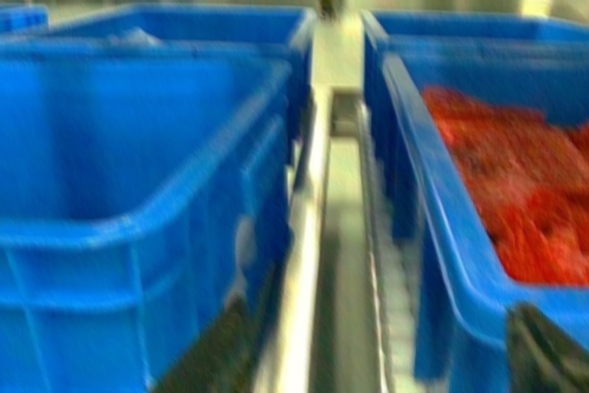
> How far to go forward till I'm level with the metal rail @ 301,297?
Approximately 292 millimetres.
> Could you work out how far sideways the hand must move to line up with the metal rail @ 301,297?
Looks like 34 millimetres left.
